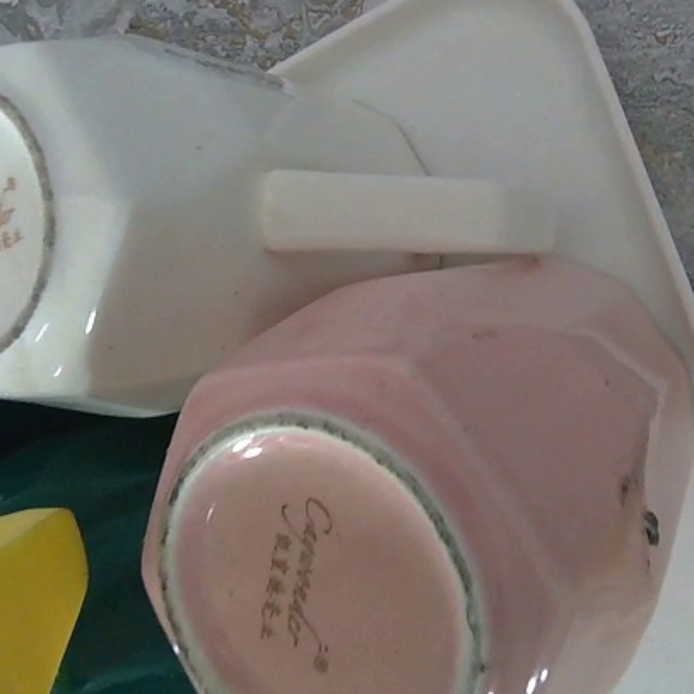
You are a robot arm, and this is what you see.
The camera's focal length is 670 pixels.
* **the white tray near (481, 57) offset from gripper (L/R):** Right by 2.0 cm
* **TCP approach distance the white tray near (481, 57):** 12.5 cm
